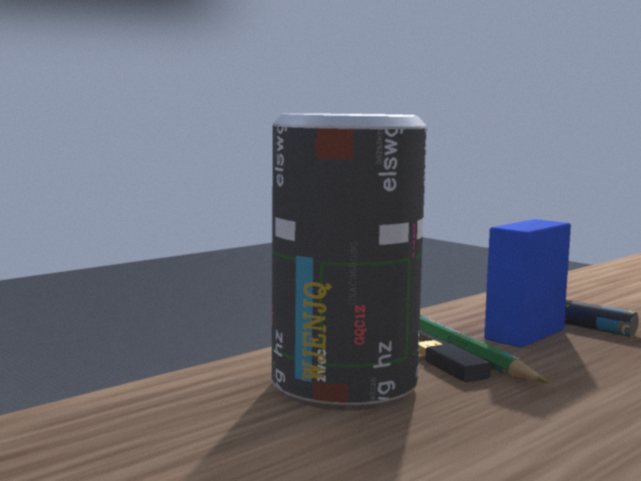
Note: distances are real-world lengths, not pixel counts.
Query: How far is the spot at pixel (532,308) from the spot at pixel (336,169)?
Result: 0.170 meters
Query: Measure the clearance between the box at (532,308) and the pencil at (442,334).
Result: 0.020 meters
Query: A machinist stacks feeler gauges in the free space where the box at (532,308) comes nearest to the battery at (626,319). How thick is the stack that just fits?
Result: 0.008 meters
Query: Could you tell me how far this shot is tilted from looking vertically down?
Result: 80°
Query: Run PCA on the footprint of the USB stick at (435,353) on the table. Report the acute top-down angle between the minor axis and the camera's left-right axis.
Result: 25°
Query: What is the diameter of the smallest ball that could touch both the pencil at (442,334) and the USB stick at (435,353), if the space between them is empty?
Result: 0.006 meters
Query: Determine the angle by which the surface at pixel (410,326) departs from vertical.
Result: 0°
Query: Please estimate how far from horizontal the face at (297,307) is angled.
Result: 90°
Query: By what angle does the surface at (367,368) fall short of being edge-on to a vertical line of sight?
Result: 0°
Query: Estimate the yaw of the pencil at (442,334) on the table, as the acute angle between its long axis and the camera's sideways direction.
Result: 64°
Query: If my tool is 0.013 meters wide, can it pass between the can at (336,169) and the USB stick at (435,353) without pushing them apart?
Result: Yes
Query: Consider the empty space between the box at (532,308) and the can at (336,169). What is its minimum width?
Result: 0.078 meters
